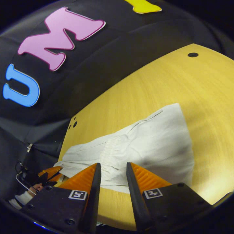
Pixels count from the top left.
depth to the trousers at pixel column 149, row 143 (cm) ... 24
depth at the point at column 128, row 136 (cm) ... 29
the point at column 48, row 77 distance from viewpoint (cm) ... 44
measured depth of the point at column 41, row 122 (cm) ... 74
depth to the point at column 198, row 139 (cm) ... 17
